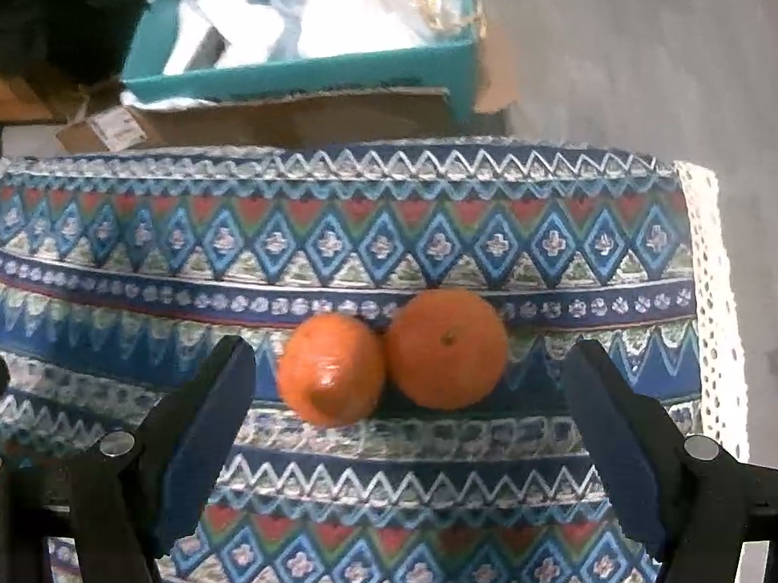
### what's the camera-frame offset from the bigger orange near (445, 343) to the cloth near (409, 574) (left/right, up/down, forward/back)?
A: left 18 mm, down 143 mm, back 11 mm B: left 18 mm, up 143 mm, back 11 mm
A: left 18 mm, down 143 mm, back 11 mm

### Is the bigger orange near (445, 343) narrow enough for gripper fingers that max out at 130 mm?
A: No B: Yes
B: Yes

